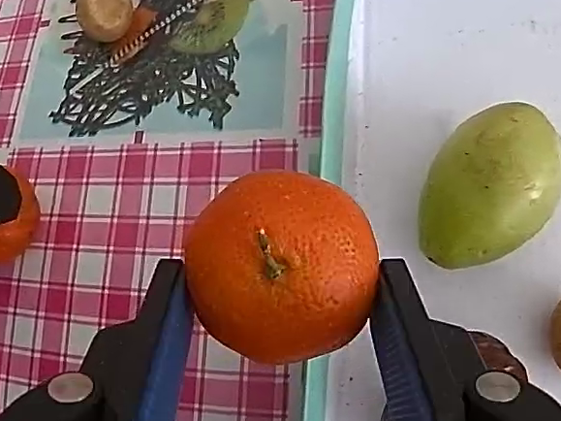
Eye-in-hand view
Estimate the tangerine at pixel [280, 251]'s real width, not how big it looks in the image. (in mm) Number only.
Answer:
37
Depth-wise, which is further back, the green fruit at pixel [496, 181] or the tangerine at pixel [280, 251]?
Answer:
green fruit
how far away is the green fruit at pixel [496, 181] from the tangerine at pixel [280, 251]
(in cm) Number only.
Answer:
7.6
